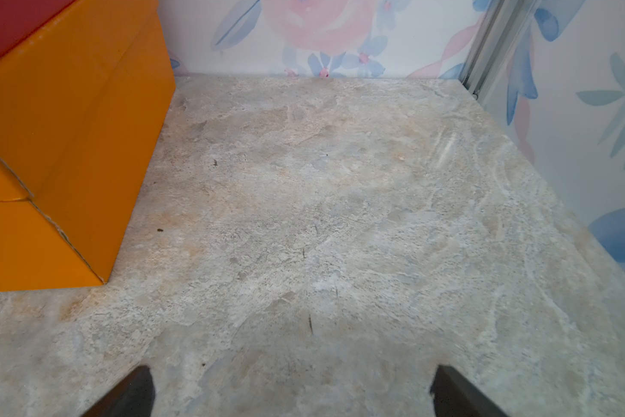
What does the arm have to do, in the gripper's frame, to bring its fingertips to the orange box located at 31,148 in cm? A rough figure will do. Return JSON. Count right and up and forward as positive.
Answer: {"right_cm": -12, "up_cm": 6, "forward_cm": 6}
